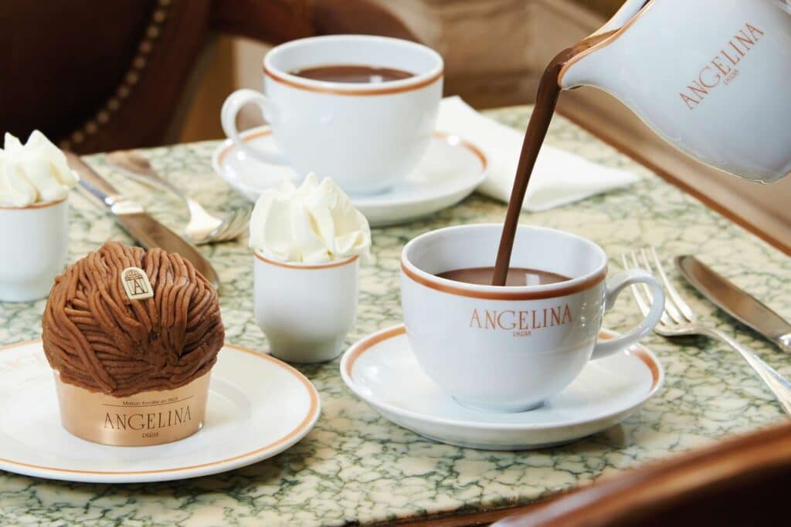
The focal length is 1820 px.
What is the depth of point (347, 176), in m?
1.117
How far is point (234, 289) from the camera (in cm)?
101.7
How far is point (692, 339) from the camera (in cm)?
96.0
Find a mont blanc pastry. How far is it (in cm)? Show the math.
Pixel: (132, 344)
Endpoints: (129, 248), (135, 444)
Size in pixels = sqrt((135 - 129)**2 + (444 - 248)**2) = 196 px
Physical size ~ 8.7 cm
Depth = focal length * physical size / size in pixels = 1820 * 8.7 / 196 = 80.8 cm
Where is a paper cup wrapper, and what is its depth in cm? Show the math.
Pixel: (134, 414)
Endpoints: (61, 416), (205, 413)
Size in pixels = sqrt((205 - 61)**2 + (416 - 413)**2) = 144 px
Physical size ~ 6.5 cm
Depth = focal length * physical size / size in pixels = 1820 * 6.5 / 144 = 82.2 cm
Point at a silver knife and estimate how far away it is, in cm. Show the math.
Pixel: (138, 220)
Endpoints: (66, 155), (219, 283)
Size in pixels = sqrt((219 - 66)**2 + (283 - 155)**2) = 199 px
Physical size ~ 12.0 cm
Depth = focal length * physical size / size in pixels = 1820 * 12.0 / 199 = 109.7 cm
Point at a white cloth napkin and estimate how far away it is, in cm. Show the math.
Pixel: (548, 169)
Endpoints: (438, 122), (626, 185)
Size in pixels = sqrt((626 - 438)**2 + (185 - 122)**2) = 198 px
Physical size ~ 13.1 cm
Depth = focal length * physical size / size in pixels = 1820 * 13.1 / 198 = 120.4 cm
